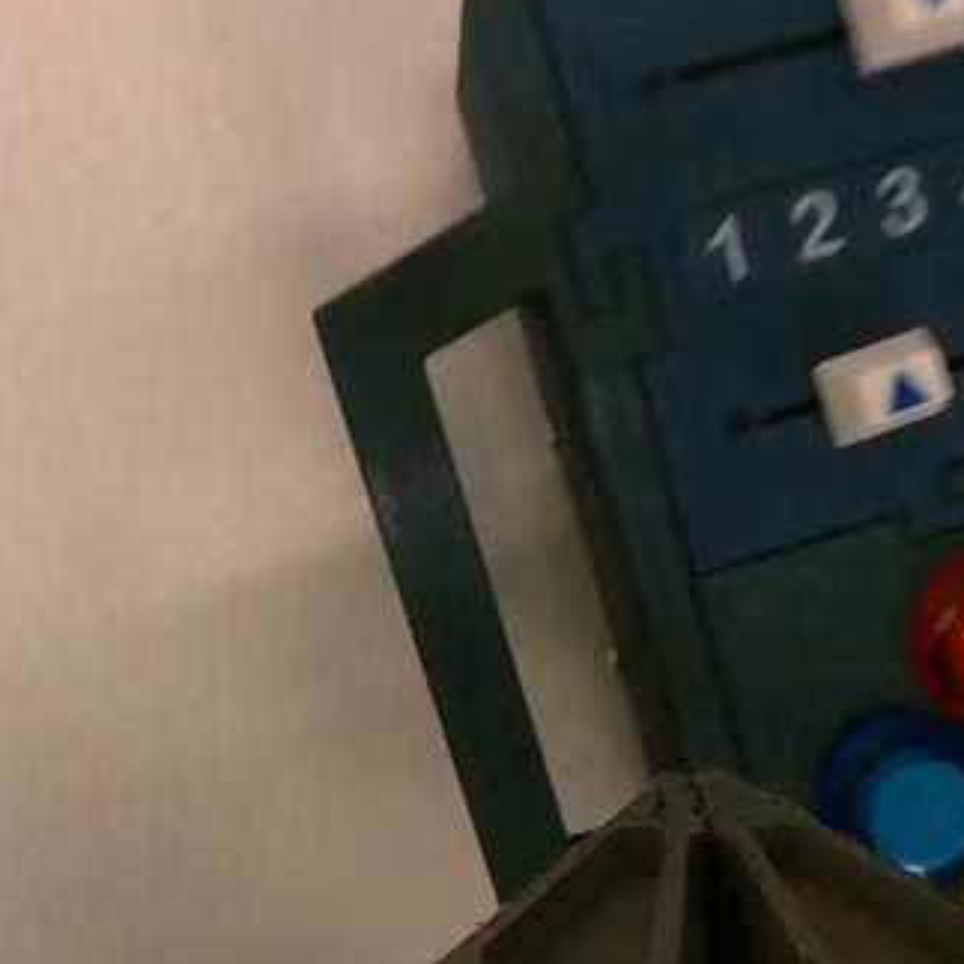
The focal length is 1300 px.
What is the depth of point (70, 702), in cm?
29.5
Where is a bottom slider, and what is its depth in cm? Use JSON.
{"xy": [884, 389], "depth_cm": 20.2}
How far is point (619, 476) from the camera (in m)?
0.21
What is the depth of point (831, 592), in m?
0.22
